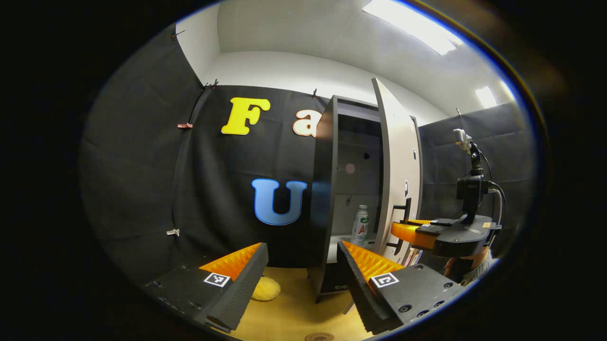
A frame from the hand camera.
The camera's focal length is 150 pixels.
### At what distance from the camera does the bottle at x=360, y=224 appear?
59.1 cm

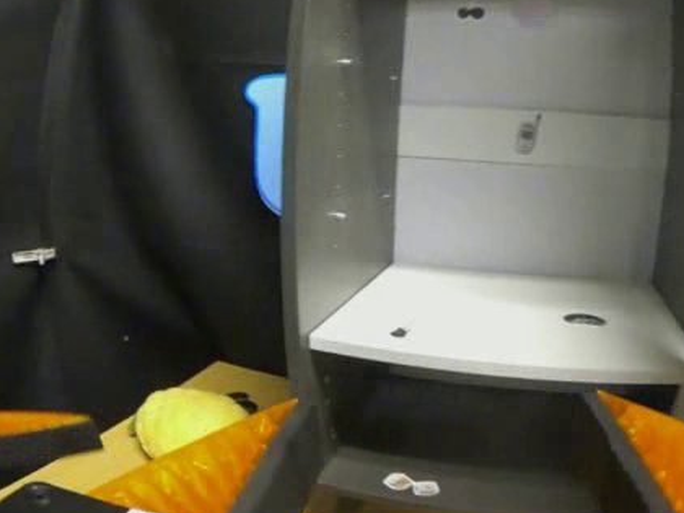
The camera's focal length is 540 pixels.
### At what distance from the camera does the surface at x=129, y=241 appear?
100.4 cm

